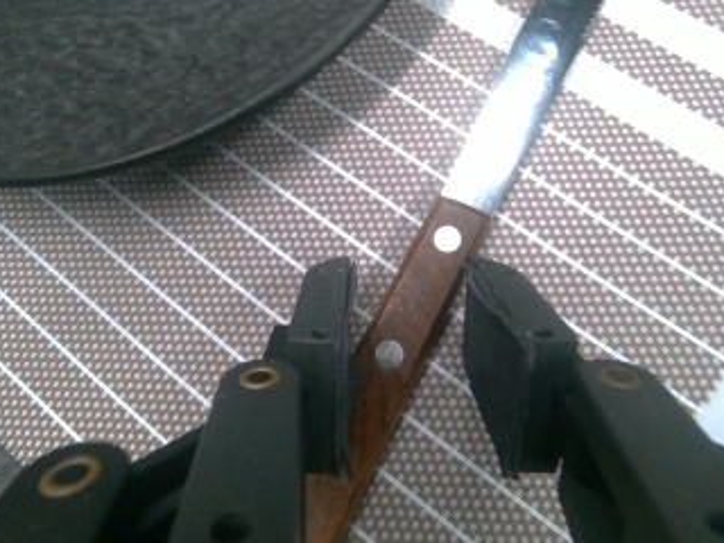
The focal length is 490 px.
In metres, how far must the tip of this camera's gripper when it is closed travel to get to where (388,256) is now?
0.013

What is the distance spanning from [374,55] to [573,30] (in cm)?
4.9

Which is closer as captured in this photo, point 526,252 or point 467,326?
point 467,326

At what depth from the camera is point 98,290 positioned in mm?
123

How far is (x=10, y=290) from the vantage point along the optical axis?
12.5cm

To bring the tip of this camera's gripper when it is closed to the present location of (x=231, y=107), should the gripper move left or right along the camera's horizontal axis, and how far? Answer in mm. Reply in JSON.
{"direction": "left", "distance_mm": 37}

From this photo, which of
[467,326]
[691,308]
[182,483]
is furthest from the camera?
[691,308]

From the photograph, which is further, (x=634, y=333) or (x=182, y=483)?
(x=634, y=333)

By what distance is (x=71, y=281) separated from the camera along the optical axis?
0.408ft

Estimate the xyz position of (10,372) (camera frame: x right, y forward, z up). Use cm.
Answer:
(-8.8, 12.1, -2.5)

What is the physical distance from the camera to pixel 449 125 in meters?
0.125

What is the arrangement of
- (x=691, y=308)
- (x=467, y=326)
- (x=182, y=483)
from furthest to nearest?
1. (x=691, y=308)
2. (x=467, y=326)
3. (x=182, y=483)

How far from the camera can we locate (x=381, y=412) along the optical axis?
0.301 feet

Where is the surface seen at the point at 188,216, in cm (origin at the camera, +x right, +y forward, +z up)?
(-4.4, 12.5, 1.4)

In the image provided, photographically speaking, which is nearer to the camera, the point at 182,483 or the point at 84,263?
the point at 182,483

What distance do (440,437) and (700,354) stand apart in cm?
6.1

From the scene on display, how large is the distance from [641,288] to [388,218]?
61 mm

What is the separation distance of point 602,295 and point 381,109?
71mm

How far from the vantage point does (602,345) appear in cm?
11.2

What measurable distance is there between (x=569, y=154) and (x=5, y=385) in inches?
5.94

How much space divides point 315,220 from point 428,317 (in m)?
0.043

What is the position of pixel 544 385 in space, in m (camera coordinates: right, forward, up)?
(0.027, 0.072, -0.017)

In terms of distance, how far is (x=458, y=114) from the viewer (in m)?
0.125

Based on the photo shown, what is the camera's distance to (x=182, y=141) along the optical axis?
0.341 feet

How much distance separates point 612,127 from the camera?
0.397 ft

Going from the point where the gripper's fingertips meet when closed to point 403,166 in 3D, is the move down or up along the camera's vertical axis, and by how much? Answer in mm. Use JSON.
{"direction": "up", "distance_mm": 34}

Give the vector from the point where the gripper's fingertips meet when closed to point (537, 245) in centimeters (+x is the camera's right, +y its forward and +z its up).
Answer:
(3.3, 0.4, 1.4)
